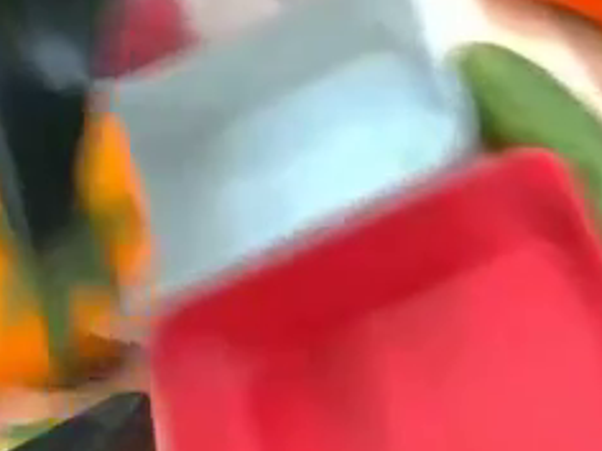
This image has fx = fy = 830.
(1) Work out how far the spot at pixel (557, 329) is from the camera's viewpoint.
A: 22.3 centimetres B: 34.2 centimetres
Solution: B
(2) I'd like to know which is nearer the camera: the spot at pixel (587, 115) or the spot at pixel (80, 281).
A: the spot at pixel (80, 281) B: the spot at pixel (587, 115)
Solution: A
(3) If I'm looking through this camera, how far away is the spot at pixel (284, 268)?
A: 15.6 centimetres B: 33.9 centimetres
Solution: B
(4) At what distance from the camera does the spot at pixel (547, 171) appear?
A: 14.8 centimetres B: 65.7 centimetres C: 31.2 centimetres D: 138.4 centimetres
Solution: C
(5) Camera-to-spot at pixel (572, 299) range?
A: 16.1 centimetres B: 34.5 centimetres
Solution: B
